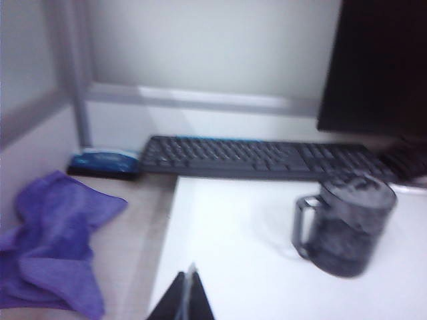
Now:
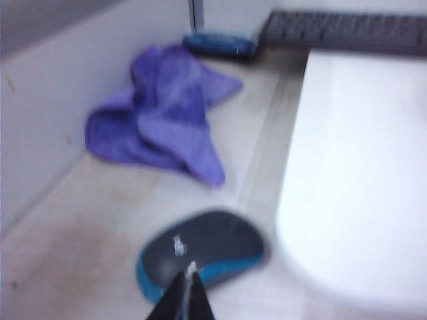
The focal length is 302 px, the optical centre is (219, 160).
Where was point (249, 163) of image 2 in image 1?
[130, 284]
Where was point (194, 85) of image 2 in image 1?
[77, 216]
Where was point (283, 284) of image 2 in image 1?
out of view
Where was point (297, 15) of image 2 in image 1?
[169, 141]
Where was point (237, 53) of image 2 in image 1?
[123, 171]
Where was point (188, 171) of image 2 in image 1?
[69, 307]
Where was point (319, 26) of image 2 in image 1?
[186, 153]
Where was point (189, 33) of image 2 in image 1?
[77, 152]
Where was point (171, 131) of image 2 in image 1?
[52, 268]
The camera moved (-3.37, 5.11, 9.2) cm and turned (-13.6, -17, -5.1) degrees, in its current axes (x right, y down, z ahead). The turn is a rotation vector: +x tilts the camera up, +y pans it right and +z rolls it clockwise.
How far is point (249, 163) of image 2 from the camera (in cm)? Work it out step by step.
Same point in image 1: (130, 284)
Lens distortion: small
With the camera's turn undone = (130, 284) rotated by (13.6, 17, 5.1) degrees = (218, 199)
Shift in y = 199 − 163 = 36 px
Pixels from centre = 199 − 160 = 39 px
Depth = (focal length × move down − pixels from centre × move ahead) ÷ shift = (302 × 5.11 − 39 × 9.2) ÷ 36 = (1543.22 − 358.8) ÷ 36 = 1184.42 ÷ 36 = 32.9 cm
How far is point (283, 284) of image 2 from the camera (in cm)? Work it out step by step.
Same point in image 1: out of view, so can't triangulate
Depth ≈ 22.1 cm
